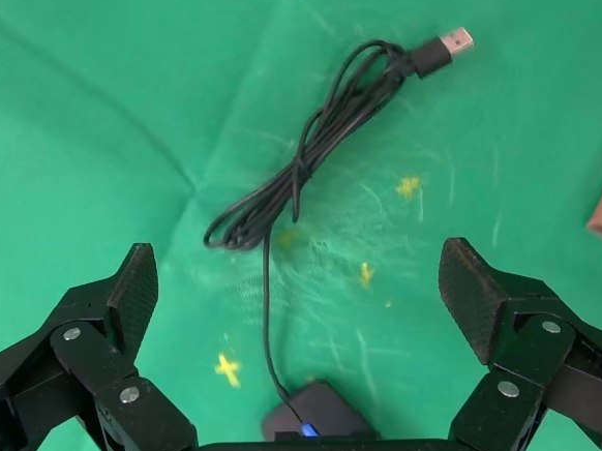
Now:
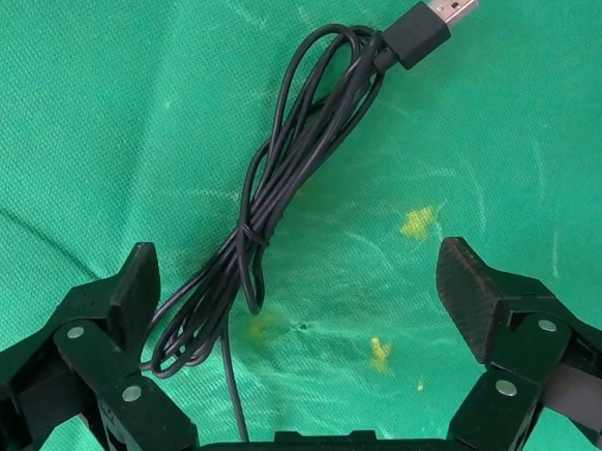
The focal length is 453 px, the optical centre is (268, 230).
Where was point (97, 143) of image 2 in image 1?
[209, 89]
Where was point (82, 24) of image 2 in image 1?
[216, 8]
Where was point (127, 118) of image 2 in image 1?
[231, 76]
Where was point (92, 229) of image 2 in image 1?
[193, 147]
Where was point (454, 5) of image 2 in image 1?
[457, 42]
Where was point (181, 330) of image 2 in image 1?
[239, 228]
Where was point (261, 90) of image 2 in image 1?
[321, 74]
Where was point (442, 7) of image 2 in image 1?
[449, 42]
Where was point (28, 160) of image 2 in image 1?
[161, 92]
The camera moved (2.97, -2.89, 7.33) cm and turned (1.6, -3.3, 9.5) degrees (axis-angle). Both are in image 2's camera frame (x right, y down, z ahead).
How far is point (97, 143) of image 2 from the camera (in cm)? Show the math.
Same point in image 1: (209, 89)
Lens distortion: small
Corrected for the turn = (209, 89) rotated by (-1.6, 3.3, -9.5) degrees = (215, 113)
Shift in x = 215 - 97 = 118 px
Pixels from centre = 215 - 268 = -53 px
Depth = (focal length * move right - pixels from centre * move ahead) / shift = (453 * 2.97 - (-53) * 7.33) / 118 = (1345.41 - (-388.49)) / 118 = 1733.9 / 118 = 14.7 cm
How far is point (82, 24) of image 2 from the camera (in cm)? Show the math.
Same point in image 1: (216, 8)
Lens distortion: small
Corrected for the turn = (216, 8) rotated by (-1.6, 3.3, -9.5) degrees = (209, 34)
Shift in x = 209 - 82 = 127 px
Pixels from centre = 209 - 268 = -59 px
Depth = (focal length * move right - pixels from centre * move ahead) / shift = (453 * 2.97 - (-59) * 7.33) / 127 = (1345.41 - (-432.47)) / 127 = 1777.88 / 127 = 14.0 cm
